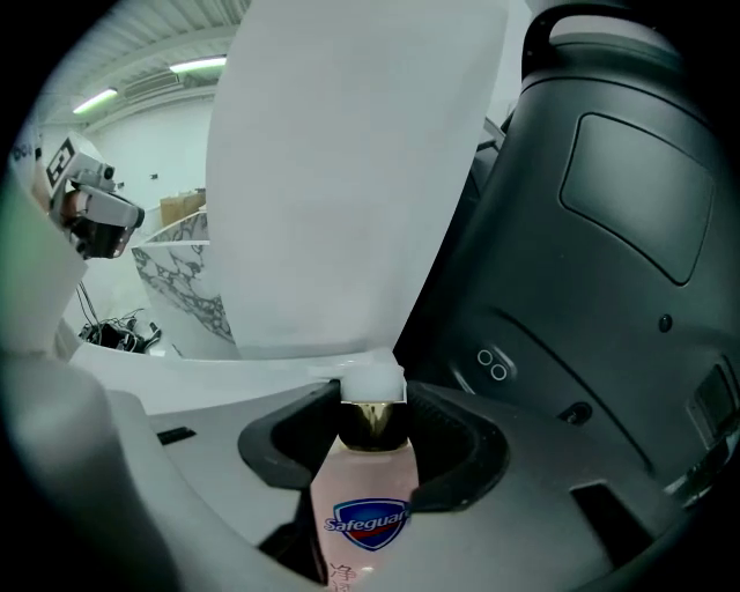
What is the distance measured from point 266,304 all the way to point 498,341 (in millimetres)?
279

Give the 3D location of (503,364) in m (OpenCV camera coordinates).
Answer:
(0.163, 0.085, 0.181)

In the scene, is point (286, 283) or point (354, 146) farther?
point (286, 283)

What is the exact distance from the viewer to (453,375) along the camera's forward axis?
0.245 metres

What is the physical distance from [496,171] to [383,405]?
300mm

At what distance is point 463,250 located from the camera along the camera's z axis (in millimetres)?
239

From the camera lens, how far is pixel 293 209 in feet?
0.428

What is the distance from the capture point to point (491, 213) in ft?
0.633

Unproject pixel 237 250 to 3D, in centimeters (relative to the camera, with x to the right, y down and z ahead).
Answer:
(-12.3, -4.2, 13.3)

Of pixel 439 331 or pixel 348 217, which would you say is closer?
pixel 348 217

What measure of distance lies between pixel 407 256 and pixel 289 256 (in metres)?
0.125

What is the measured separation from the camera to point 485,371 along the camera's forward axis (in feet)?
0.663

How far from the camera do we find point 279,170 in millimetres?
109

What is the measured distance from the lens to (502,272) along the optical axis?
18.4 centimetres

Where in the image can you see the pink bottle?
(368, 496)

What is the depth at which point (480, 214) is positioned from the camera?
0.692 ft

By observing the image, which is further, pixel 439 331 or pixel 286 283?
pixel 439 331

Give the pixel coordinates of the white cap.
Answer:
(374, 383)

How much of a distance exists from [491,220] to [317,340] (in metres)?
0.285
